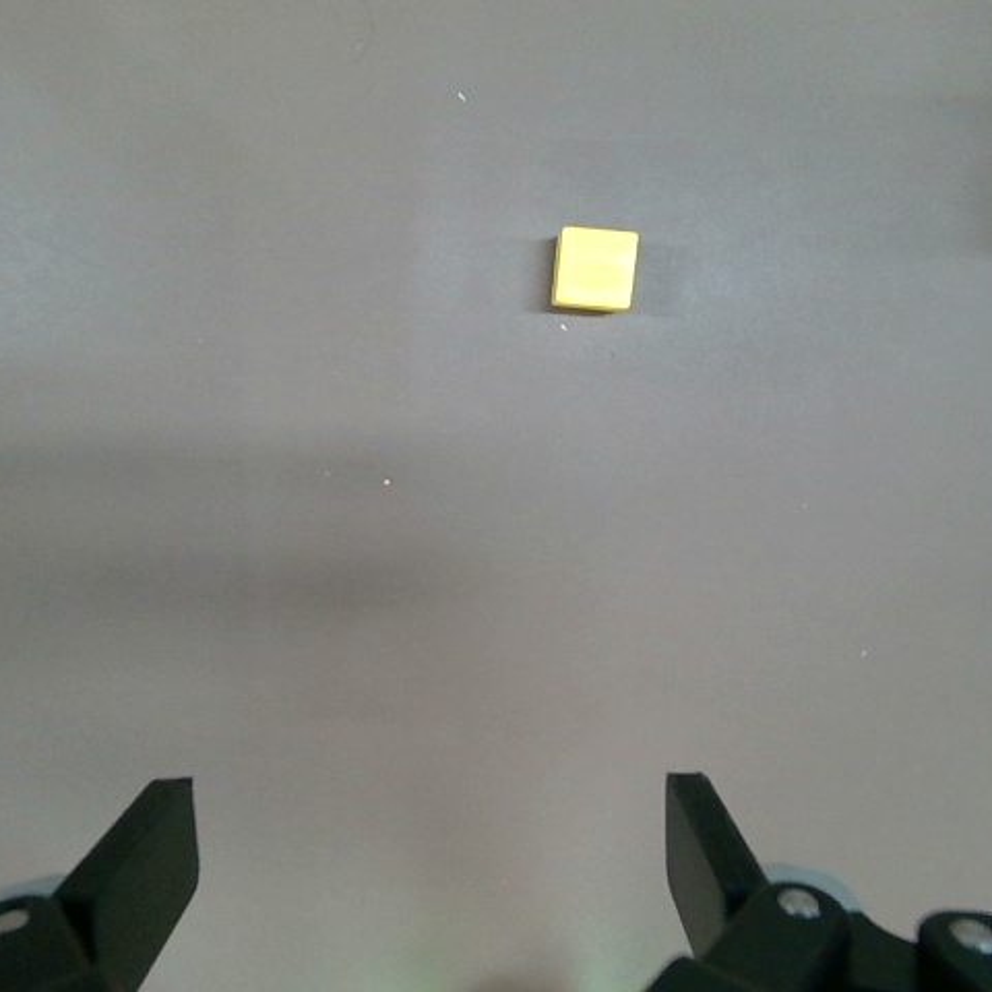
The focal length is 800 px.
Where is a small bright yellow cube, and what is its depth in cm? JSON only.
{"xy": [596, 259], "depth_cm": 51.6}
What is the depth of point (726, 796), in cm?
63.5
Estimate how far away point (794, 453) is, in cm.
58.4
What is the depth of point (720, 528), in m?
0.60
